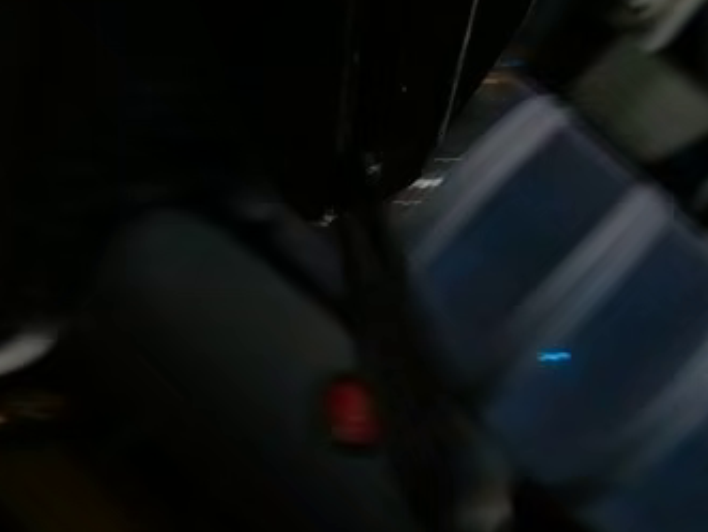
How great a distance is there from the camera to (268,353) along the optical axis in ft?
1.44

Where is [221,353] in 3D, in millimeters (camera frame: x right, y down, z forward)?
(-70, 46, 433)

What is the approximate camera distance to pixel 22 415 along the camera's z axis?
49.6 centimetres

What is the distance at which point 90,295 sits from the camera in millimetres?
440

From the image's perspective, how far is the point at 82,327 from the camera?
0.45 metres

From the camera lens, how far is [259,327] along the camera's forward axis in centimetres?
44.4

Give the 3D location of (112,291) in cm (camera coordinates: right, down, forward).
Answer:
(-12.9, 1.4, 43.8)

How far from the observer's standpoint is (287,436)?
1.384 ft

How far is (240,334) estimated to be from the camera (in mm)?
439

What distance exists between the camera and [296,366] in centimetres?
43.8

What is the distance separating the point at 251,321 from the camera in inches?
17.52

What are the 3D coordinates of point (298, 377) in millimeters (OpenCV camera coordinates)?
(-30, 58, 435)
